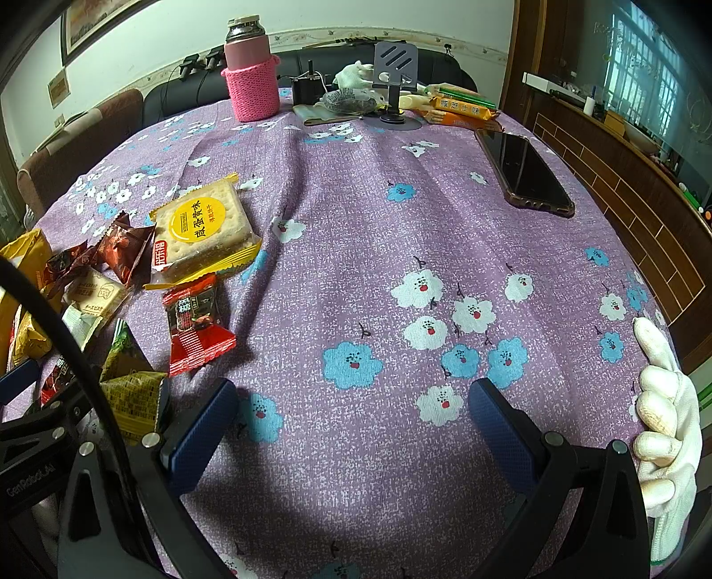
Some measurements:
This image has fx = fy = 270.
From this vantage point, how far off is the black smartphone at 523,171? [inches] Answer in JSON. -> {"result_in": 8.3}
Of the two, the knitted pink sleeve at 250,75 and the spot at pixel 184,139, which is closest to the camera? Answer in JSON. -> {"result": "knitted pink sleeve at 250,75"}
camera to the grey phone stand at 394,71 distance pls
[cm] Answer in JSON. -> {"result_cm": 25.4}
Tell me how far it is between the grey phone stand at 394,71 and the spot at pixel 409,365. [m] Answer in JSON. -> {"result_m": 0.348}
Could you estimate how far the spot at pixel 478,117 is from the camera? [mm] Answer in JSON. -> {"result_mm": 276}
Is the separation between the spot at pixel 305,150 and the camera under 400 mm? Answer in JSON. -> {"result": true}
